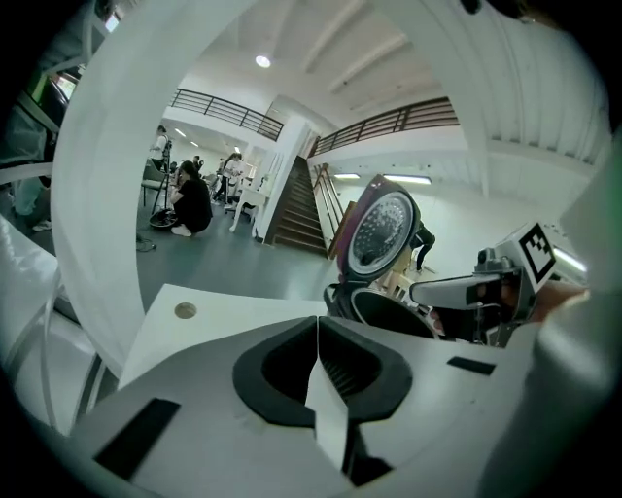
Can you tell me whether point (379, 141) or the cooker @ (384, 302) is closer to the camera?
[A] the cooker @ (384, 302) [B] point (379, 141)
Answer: [A] the cooker @ (384, 302)
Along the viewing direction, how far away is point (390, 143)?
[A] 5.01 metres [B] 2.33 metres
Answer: [B] 2.33 metres
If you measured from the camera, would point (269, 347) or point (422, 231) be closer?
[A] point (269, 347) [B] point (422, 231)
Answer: [A] point (269, 347)
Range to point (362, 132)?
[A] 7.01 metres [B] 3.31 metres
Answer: [B] 3.31 metres
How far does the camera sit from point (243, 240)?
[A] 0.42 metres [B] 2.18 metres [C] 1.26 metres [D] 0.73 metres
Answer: [B] 2.18 metres
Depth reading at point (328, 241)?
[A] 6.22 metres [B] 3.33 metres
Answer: [B] 3.33 metres
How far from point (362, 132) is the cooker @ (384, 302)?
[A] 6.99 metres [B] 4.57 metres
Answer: [B] 4.57 metres
